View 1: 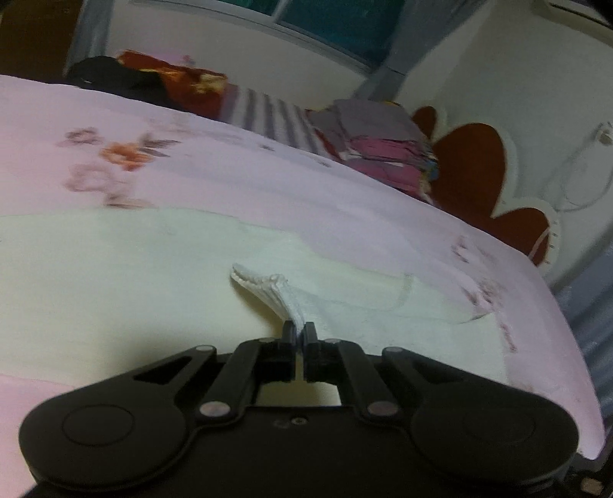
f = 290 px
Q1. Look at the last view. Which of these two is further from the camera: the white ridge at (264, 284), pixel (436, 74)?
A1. Pixel (436, 74)

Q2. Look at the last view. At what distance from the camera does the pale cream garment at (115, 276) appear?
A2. Approx. 16.4 cm

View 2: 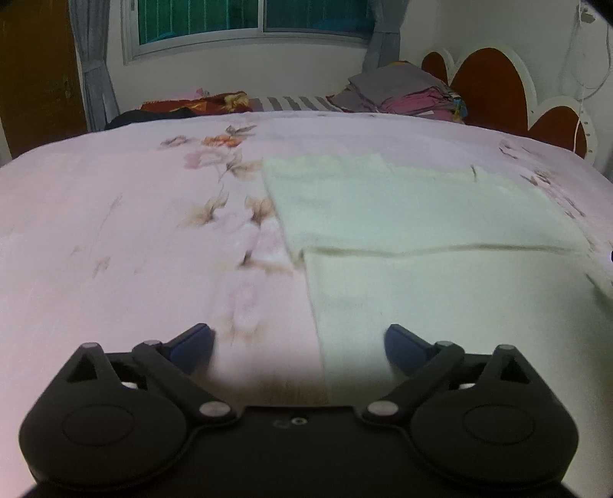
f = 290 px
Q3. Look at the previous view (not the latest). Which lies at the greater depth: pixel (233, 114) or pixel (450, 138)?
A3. Pixel (450, 138)

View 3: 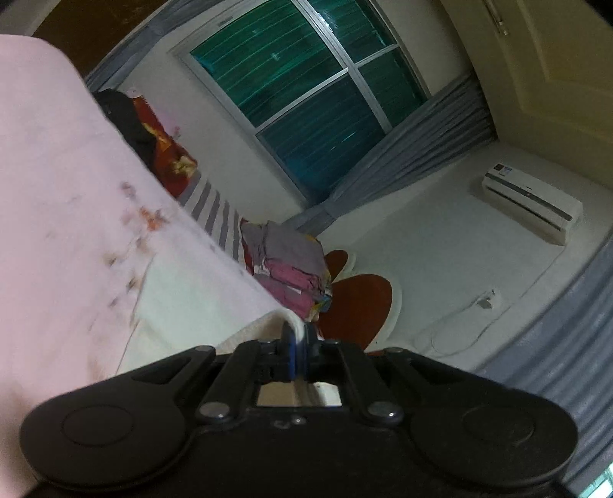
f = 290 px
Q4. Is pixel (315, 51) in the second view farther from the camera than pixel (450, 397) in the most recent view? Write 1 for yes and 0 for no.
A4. 1

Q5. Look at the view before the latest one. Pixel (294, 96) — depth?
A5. Approx. 164.0 cm

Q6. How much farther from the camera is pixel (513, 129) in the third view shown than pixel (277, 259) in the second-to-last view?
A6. 154.6 cm

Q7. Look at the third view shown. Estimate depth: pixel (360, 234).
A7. Approx. 239.5 cm

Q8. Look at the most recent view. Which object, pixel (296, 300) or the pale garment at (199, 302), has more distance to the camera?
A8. Pixel (296, 300)

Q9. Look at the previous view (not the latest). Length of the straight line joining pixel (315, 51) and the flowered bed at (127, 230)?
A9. Approx. 185.3 cm

